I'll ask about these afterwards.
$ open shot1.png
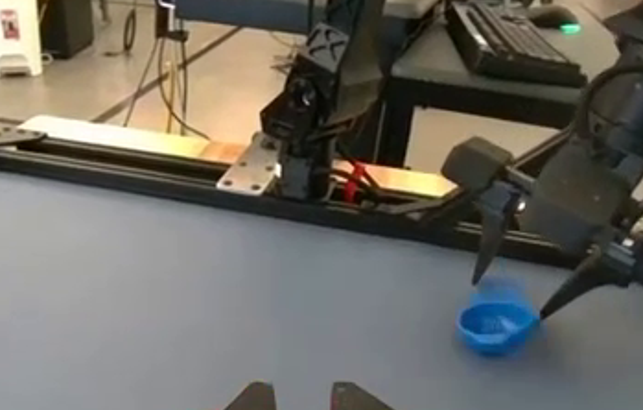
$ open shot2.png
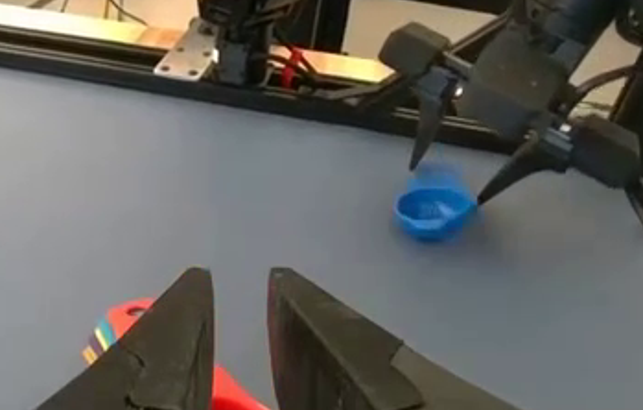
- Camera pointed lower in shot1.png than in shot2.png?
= no
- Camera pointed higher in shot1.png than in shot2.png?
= yes
